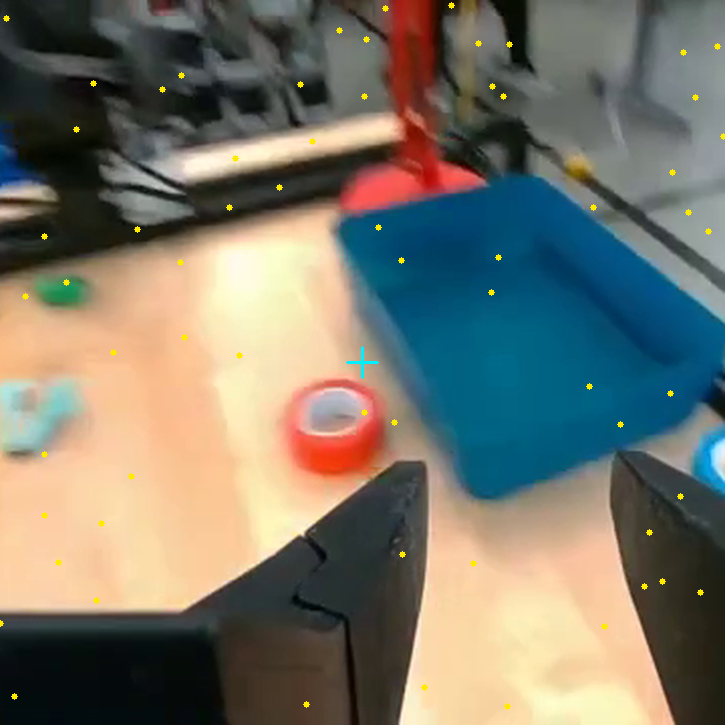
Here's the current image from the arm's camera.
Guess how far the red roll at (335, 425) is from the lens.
It's 42.6 cm away.

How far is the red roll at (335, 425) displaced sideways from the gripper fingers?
It comes to 8.9 cm left.

